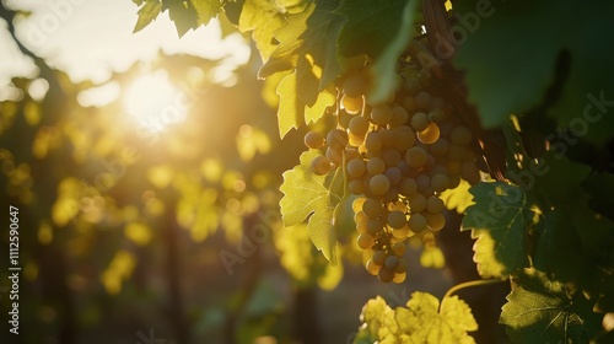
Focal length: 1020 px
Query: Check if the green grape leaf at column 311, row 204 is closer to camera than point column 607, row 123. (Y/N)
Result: N
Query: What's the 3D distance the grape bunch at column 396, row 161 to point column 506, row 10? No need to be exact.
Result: About 8 in
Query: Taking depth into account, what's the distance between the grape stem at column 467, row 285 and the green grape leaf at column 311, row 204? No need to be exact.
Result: About 7 in
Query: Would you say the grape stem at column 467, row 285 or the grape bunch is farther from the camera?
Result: The grape stem
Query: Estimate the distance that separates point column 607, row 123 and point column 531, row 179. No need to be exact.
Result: About 4 in
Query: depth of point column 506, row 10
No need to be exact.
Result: About 27 in
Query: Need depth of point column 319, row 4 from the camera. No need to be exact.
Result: About 33 in
